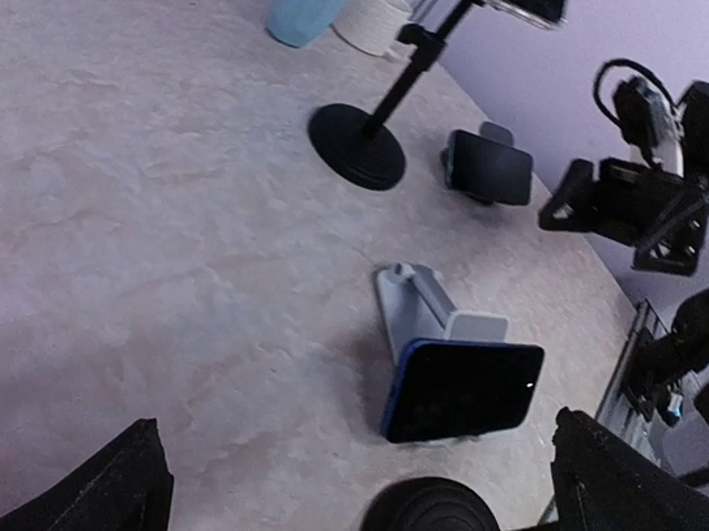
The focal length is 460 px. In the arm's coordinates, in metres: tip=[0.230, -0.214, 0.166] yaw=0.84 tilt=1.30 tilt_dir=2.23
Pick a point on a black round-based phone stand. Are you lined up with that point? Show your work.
Black round-based phone stand: pixel (432, 504)
Going straight down, the gripper lands at: (190, 513)
Error right in the picture ≈ 0.146 m
Error up in the picture ≈ 0.019 m
Picture right, in the arm's axes = (cos(yaw), sin(yaw)) = (cos(0.84), sin(0.84)) = (0.667, 0.745)
Picture up, in the arm's axes = (-sin(yaw), cos(yaw)) = (-0.745, 0.667)
Move = error right · picture right + error up · picture up = 0.146 · (0.667, 0.745) + 0.019 · (-0.745, 0.667) = (0.083, 0.121) m
Goal = tip + move = (0.230, -0.214) + (0.083, 0.121) = (0.313, -0.093) m
Length of the move = √(0.083² + 0.121²) = 0.147 m
Lined up (within 0.02 m)? 0.147 ≥ 0.02, so no
